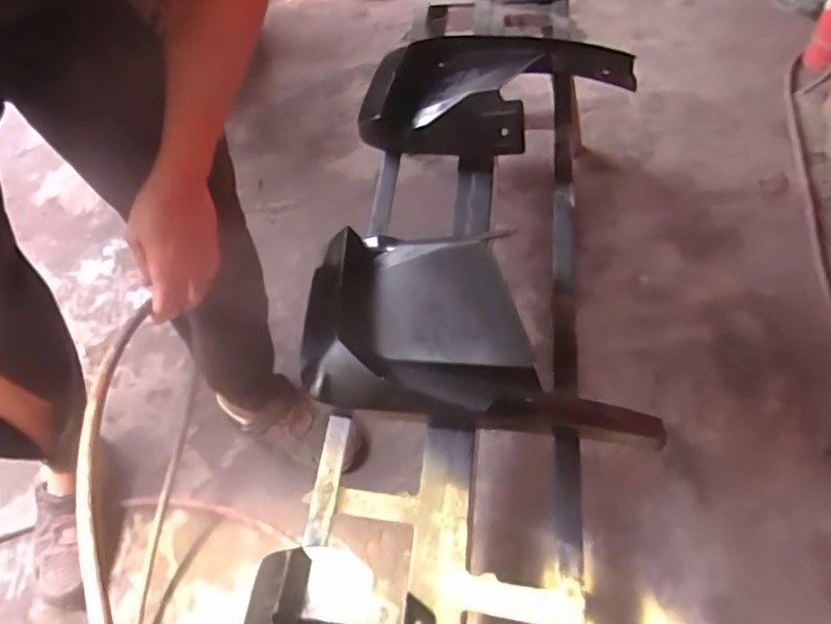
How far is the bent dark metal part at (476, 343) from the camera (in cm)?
68.6
